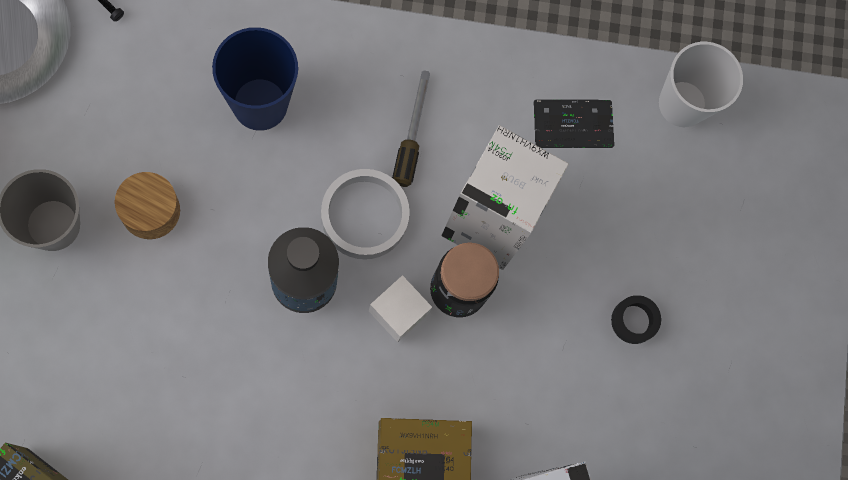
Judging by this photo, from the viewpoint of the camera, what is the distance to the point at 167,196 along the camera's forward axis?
4.296 feet

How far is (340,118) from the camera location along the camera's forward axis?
1.384m

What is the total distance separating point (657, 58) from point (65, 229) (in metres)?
0.658

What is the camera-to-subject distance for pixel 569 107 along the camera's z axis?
1407mm

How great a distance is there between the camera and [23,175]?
1.267 metres

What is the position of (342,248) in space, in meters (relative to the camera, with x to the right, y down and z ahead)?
(-0.083, 0.009, 1.330)

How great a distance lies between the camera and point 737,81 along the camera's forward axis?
134.0 cm

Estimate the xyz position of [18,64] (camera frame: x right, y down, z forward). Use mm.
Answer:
(-425, -184, 1363)

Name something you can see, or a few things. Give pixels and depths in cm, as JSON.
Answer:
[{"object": "cube", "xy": [399, 308], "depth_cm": 130.1}, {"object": "cup", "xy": [40, 210], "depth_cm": 133.3}]

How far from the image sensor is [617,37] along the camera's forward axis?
217.6 cm

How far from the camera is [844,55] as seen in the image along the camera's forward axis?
2.204 metres

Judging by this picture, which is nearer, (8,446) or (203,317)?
(8,446)

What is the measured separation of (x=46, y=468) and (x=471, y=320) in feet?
1.457

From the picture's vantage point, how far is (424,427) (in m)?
1.268

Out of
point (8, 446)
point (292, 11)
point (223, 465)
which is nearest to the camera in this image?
point (8, 446)

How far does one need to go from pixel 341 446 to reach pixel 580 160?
0.395 metres

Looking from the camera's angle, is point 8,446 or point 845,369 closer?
point 8,446

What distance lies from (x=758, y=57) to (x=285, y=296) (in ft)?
3.987
